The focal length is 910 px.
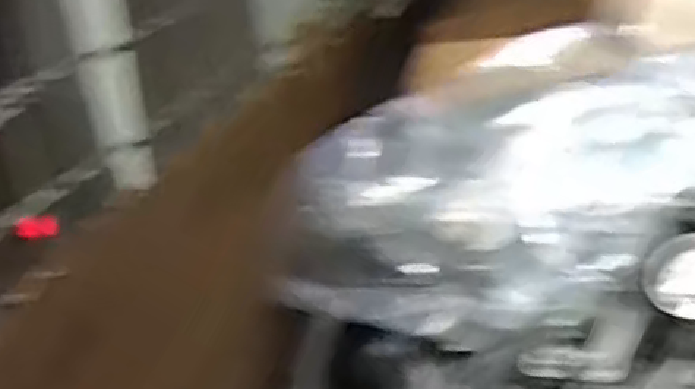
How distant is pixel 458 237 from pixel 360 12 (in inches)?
9.65

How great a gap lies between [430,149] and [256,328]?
0.160 meters

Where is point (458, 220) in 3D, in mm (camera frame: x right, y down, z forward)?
(73, 17, 594)

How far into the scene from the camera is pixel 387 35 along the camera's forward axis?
783 mm

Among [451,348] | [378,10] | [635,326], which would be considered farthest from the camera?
[378,10]

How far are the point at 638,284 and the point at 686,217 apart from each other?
50 millimetres

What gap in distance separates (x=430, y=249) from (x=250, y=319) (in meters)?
0.132

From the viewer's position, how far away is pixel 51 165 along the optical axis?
48.4cm

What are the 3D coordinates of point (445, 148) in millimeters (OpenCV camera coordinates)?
(64, -30, 591)

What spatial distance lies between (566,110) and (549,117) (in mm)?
12

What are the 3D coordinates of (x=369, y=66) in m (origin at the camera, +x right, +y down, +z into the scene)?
(0.019, -0.109, 0.776)

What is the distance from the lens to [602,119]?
586mm

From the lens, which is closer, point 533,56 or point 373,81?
point 533,56

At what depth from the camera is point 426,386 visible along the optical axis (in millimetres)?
658

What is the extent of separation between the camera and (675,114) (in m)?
0.550

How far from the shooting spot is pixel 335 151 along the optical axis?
0.561 metres

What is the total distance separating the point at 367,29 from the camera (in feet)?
2.505

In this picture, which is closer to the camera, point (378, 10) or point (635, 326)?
point (635, 326)

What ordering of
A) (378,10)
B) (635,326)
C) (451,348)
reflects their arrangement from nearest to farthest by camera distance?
1. (635,326)
2. (451,348)
3. (378,10)

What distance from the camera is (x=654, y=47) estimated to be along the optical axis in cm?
58.8

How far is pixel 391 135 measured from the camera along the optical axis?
575mm
